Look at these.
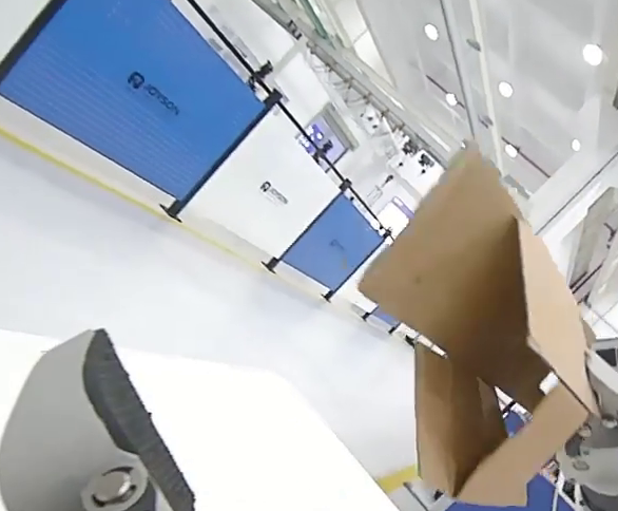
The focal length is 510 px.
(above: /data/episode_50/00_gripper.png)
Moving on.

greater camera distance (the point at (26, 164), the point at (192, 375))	the point at (26, 164)
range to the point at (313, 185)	4.81 m
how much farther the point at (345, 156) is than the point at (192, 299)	3.34 m
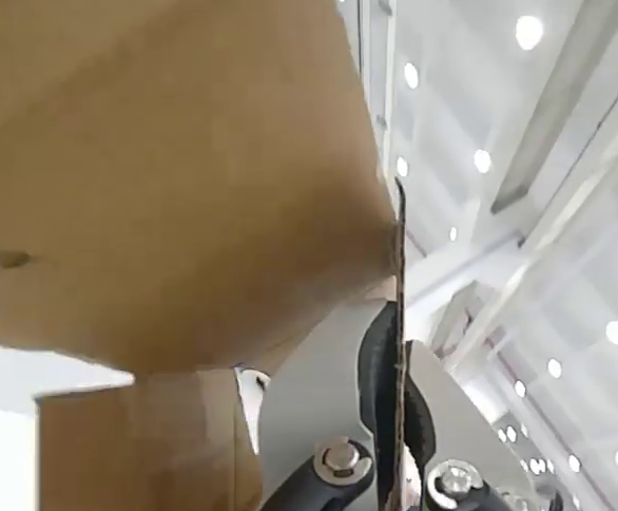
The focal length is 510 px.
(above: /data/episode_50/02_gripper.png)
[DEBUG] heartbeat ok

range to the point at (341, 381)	0.10 m
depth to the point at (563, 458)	6.22 m
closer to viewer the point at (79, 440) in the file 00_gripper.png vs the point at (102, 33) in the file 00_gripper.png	the point at (79, 440) in the file 00_gripper.png
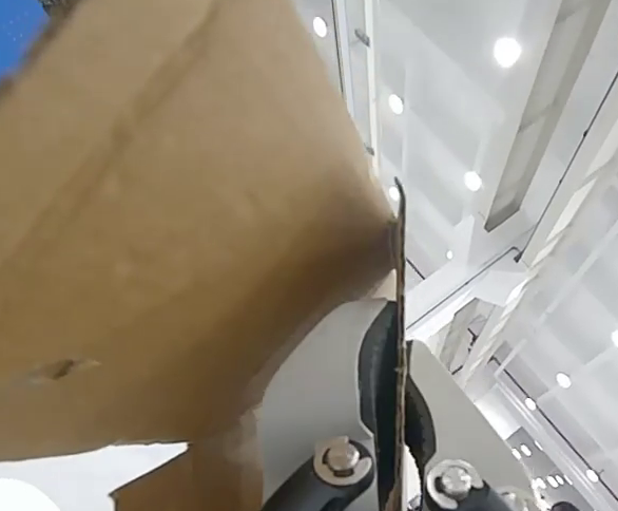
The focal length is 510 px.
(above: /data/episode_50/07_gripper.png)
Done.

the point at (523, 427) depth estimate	6.78 m
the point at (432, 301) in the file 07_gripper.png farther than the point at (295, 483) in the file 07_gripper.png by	5.42 m
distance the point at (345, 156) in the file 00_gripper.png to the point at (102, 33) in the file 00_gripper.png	3.65 m
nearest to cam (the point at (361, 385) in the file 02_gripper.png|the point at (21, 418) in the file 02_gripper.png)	the point at (361, 385) in the file 02_gripper.png
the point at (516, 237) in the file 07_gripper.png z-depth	5.31 m
